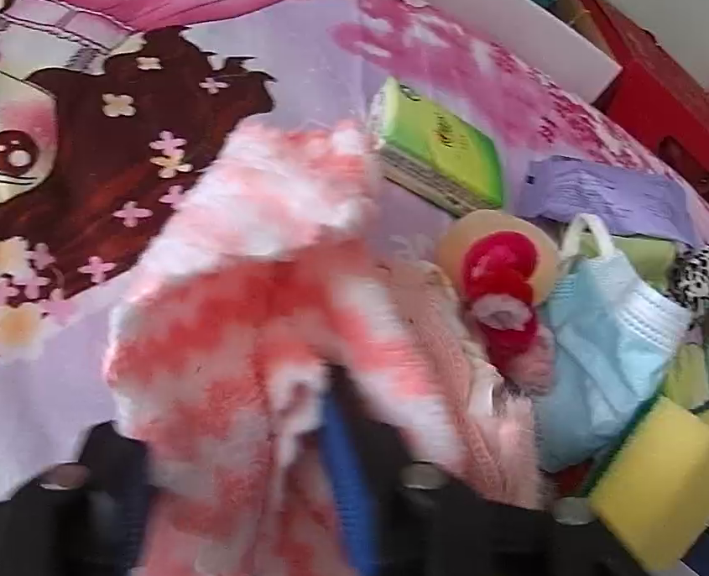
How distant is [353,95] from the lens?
0.235m

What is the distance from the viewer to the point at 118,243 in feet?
0.469

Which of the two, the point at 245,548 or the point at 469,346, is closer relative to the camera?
the point at 245,548

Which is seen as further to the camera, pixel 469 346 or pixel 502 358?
pixel 502 358

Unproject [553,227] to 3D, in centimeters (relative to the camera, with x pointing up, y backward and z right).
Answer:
(3.1, -26.6, 11.0)

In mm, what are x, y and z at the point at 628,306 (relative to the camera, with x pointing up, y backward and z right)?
(-7, -149, 89)

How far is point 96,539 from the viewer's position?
0.217 feet

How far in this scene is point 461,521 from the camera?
7.4 cm

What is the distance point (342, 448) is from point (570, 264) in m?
0.155

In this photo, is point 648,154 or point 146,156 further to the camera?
point 648,154

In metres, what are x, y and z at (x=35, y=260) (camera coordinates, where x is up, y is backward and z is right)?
(0.007, -0.127, -0.090)

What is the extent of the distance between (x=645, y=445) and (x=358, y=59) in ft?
0.733

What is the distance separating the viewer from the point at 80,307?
0.420ft

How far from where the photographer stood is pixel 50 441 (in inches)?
4.27

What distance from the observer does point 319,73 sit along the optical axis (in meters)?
0.233

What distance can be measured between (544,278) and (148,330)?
0.521ft

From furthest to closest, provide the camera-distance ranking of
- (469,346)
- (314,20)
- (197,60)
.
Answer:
(314,20), (197,60), (469,346)

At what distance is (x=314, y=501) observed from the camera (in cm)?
10.7

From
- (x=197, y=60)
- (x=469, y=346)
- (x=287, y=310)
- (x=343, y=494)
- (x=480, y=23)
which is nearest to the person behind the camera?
(x=343, y=494)

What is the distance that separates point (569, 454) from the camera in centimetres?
16.7

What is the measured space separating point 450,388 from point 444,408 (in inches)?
0.48

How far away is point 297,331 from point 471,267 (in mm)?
70

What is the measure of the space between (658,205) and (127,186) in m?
0.247
